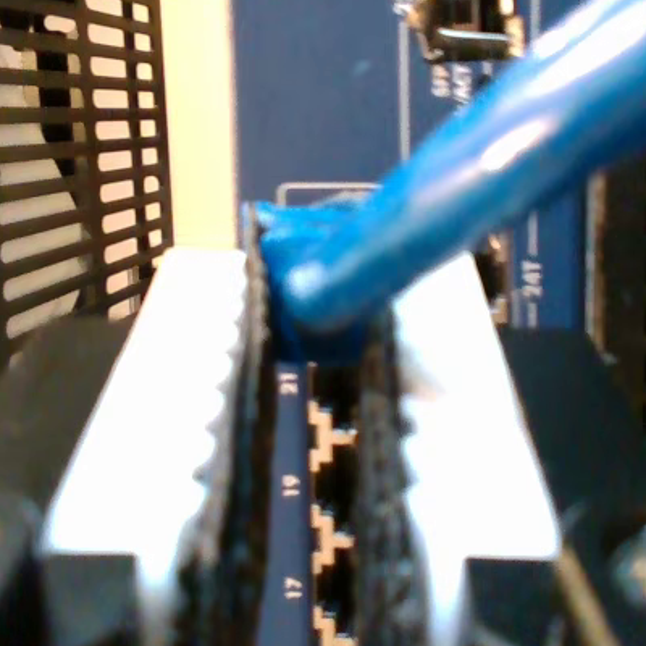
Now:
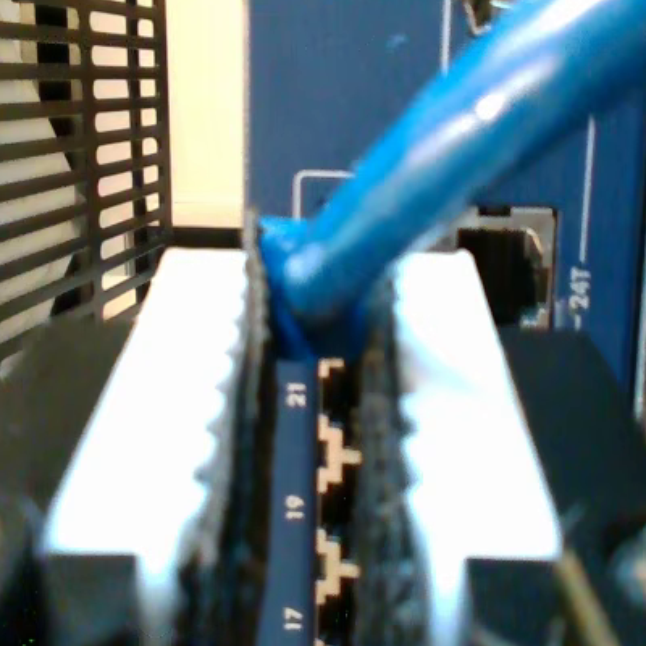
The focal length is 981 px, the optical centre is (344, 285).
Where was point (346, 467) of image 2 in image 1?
[336, 448]
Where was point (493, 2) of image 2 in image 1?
[442, 31]
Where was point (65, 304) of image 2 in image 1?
hidden
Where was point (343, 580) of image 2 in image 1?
[338, 551]
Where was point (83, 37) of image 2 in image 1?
[84, 79]
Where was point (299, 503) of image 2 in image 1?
[294, 481]
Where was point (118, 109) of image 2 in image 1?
[120, 146]
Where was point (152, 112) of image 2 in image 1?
[152, 148]
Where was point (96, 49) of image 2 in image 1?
[96, 89]
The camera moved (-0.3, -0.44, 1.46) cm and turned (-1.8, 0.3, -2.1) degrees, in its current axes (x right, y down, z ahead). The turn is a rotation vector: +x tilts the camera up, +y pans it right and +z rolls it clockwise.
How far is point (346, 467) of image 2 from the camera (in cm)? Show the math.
In image 1: (336, 448)
Lens distortion: small
Corrected for the turn = (336, 448) rotated by (1.8, -0.3, 2.1) degrees = (326, 416)
Disparity in y = 416 - 467 = -51 px
Pixels from centre = 416 - 285 = 131 px
Depth = (focal length · move down - pixels from centre · move ahead) / disparity = (981 · (-0.44) - 131 · 1.46) / (-51) = (-431.64 - 191.26) / (-51) = -622.9 / (-51) = 12.2 cm
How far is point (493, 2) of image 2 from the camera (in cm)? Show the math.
In image 1: (442, 31)
Lens distortion: small
Corrected for the turn = (442, 31) rotated by (1.8, -0.3, 2.1) degrees = (448, 2)
Disparity in x = 448 - 493 = -45 px
Pixels from centre = 448 - 344 = 104 px
Depth = (focal length · move right - pixels from centre · move ahead) / disparity = (981 · (-0.3) - 104 · 1.46) / (-45) = (-294.3 - 151.84) / (-45) = -446.14 / (-45) = 9.9 cm
